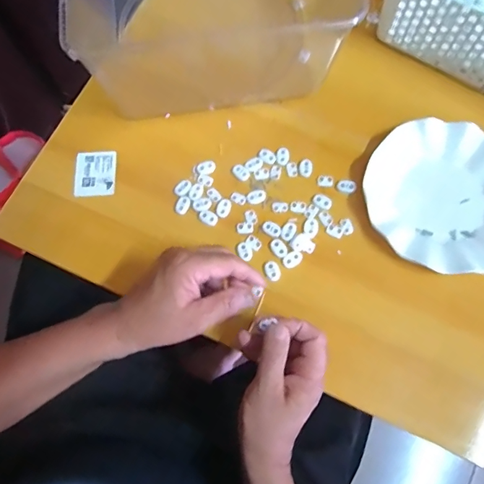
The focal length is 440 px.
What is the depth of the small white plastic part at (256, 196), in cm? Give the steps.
Endpoints: (246, 197), (266, 197)
True span ~ 2.4 cm
Span in the image = 266 - 246 = 20 px
Depth = focal length * true span / span in the image = 440 * 2.4 / 20 = 52.8 cm
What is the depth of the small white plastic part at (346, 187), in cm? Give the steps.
Endpoints: (335, 187), (356, 187)
True span ~ 2.5 cm
Span in the image = 356 - 335 = 21 px
Depth = focal length * true span / span in the image = 440 * 2.5 / 21 = 52.4 cm
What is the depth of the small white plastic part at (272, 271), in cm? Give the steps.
Endpoints: (272, 260), (272, 281)
True span ~ 2.4 cm
Span in the image = 281 - 260 = 21 px
Depth = focal length * true span / span in the image = 440 * 2.4 / 21 = 50.3 cm
